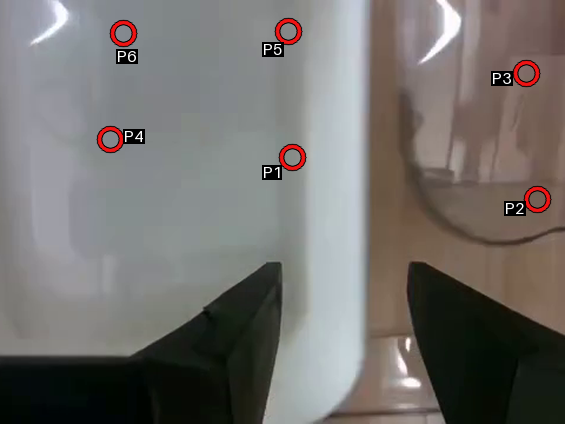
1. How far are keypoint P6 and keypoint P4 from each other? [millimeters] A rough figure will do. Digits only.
43
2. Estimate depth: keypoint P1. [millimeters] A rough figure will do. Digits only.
159
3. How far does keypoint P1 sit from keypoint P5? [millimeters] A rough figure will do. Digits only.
50
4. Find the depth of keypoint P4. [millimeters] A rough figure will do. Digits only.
165
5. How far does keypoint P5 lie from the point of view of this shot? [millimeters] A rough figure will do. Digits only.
152
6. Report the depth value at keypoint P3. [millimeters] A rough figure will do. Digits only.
153
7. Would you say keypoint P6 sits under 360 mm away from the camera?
Yes
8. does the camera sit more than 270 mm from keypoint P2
No
